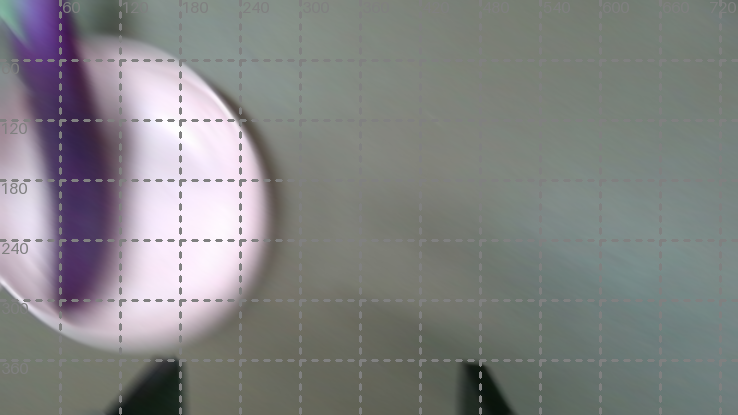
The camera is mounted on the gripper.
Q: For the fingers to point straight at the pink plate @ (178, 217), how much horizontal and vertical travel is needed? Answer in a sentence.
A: That's 11.0cm to the left and 4.3cm up.
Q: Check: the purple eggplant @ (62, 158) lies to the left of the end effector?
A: yes
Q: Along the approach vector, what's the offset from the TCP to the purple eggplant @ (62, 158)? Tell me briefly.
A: 12.1cm from the fingertips.
